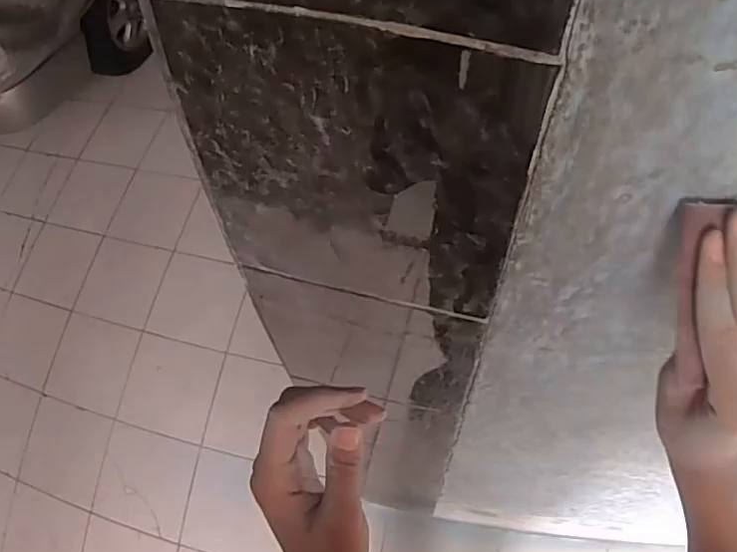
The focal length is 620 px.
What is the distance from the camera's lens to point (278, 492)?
0.338 metres

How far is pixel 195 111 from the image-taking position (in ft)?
1.081

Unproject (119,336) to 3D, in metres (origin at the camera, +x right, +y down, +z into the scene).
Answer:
(-0.856, 0.214, 1.969)

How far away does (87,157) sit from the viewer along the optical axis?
2374 mm

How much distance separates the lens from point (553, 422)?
2.040ft

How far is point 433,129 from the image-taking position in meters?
0.288

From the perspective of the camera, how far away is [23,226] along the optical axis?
2229mm

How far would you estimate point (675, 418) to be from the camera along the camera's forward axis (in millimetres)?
315

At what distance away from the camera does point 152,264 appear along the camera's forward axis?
2.083 m

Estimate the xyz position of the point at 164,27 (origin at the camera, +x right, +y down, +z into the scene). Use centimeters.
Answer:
(-10.7, -11.8, 27.7)

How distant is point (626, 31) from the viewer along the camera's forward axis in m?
0.206
